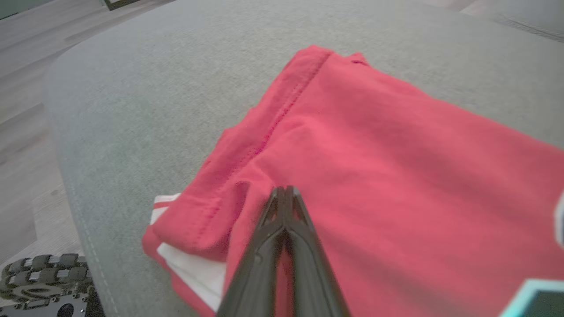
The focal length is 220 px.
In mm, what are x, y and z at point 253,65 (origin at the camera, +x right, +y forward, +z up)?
(-29, 214, 110)

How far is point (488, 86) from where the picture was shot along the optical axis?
157mm

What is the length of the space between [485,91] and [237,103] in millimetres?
190

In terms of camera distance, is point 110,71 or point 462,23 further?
point 110,71

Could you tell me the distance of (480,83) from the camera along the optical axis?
0.524ft

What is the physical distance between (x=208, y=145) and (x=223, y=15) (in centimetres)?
26.4

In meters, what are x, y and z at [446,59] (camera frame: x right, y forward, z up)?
(0.143, 0.184, 0.102)

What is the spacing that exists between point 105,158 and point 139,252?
0.326 feet

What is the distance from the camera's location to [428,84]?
16.4 centimetres

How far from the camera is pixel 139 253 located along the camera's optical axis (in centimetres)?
12.9

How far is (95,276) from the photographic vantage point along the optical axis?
127mm

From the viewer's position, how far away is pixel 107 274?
0.418 ft

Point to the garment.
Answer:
[374, 154]

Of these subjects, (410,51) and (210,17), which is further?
(210,17)

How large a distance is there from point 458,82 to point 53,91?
43.2cm

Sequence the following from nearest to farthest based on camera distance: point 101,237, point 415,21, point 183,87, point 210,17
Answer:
1. point 101,237
2. point 183,87
3. point 415,21
4. point 210,17

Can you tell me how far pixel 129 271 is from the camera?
12.5 centimetres

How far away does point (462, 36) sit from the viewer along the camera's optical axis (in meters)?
0.211
